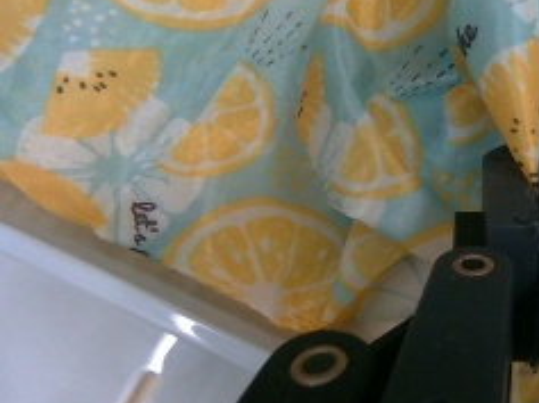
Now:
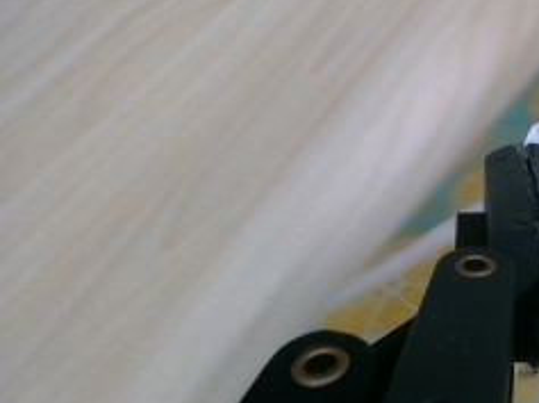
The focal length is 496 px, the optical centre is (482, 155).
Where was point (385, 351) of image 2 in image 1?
on the gripper
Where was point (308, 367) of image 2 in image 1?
on the gripper
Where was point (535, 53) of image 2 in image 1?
out of view
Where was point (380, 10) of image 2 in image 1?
out of view
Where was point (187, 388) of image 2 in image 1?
out of view
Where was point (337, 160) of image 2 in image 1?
out of view
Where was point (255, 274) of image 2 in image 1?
out of view
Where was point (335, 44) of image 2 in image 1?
out of view
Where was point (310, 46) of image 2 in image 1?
out of view
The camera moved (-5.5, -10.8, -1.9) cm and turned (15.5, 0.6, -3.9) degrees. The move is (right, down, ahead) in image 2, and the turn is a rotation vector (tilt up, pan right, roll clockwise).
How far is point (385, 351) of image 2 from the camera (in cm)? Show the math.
In image 1: it moves with the camera, so can't triangulate
Depth ≈ 6.3 cm
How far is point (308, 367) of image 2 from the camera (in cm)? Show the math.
In image 1: it moves with the camera, so can't triangulate
Depth ≈ 5.6 cm
